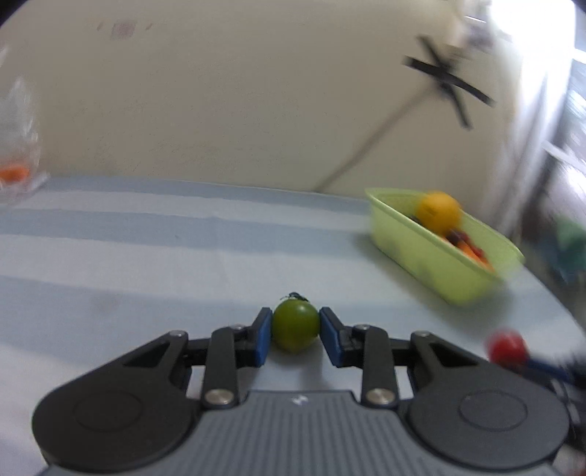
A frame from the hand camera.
Point to the green tomato, then give the depth in cm. Don't guess: give 'None' if it isn't shown.
=> [295, 330], 13.7 cm
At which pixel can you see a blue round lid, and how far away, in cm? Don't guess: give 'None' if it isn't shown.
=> None
Give the pixel coordinates of the striped worktop. Don't guess: give 'None' if it isn't shown.
=> [147, 256]
